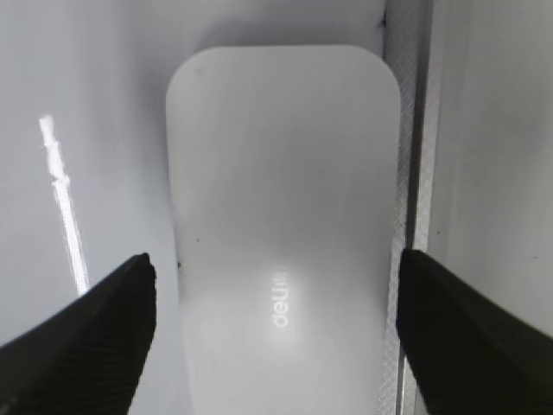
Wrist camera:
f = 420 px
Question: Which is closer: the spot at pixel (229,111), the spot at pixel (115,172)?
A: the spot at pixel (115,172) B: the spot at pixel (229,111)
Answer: B

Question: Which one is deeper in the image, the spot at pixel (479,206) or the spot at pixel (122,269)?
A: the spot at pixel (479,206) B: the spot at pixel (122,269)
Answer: A

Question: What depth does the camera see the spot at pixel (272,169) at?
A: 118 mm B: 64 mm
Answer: A

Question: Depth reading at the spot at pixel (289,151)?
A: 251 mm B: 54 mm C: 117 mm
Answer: C

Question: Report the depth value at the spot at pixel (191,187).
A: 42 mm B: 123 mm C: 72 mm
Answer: B

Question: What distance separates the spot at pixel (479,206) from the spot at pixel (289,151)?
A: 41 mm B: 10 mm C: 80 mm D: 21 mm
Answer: C

